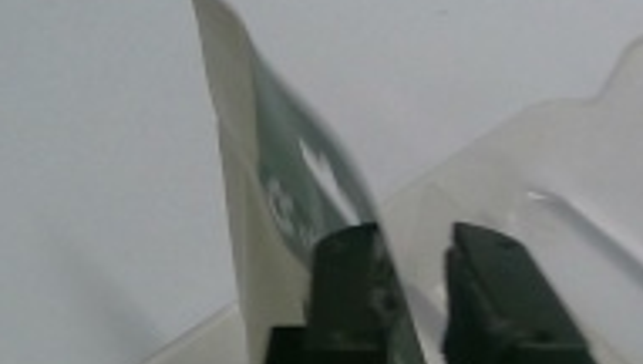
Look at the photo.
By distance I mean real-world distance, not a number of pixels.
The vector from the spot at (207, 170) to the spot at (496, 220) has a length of thirteen centimetres.
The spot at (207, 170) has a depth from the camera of thirty-five centimetres.
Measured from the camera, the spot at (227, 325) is twenty-nine centimetres away.
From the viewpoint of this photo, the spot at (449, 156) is thirty-four centimetres away.
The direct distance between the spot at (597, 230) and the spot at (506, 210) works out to four centimetres.
